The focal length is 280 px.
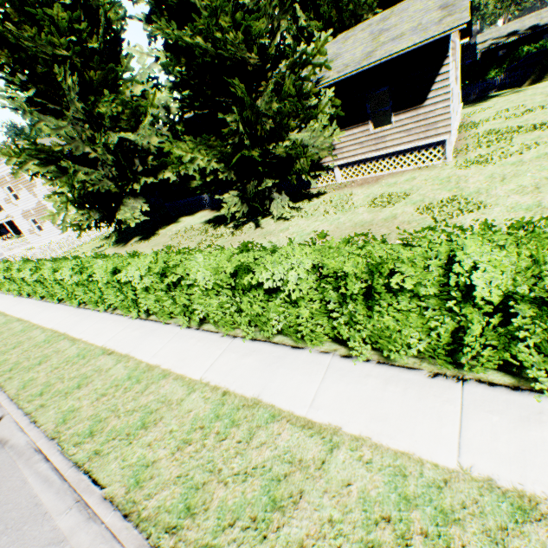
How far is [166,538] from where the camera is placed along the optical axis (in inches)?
121

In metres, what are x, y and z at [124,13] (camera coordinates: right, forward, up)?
(-8.18, 15.20, 14.22)

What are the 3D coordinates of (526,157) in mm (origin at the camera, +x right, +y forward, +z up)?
(8676, 9476, 3975)

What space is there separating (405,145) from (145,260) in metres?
11.8

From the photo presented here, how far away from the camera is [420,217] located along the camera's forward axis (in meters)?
8.16

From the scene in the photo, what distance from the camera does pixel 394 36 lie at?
11.0 m

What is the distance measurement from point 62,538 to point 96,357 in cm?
404

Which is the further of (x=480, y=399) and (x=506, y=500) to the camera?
(x=480, y=399)

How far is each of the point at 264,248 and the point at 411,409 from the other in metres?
3.50

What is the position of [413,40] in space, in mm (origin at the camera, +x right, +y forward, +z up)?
(4918, 9769, 8239)

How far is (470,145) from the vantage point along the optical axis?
1305cm

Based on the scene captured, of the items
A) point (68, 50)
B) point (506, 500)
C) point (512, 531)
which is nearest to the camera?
point (512, 531)

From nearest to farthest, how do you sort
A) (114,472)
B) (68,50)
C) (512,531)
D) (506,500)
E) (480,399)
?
1. (512,531)
2. (506,500)
3. (480,399)
4. (114,472)
5. (68,50)

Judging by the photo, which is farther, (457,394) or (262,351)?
(262,351)

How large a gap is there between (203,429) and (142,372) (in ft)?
7.95

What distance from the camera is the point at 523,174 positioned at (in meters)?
8.44

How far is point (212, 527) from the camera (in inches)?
119

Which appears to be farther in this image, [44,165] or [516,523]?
[44,165]

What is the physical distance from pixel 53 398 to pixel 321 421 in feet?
19.7

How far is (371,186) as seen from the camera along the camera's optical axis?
40.7ft

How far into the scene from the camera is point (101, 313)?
30.9ft

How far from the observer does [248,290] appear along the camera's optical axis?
195 inches

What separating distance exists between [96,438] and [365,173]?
14311 mm
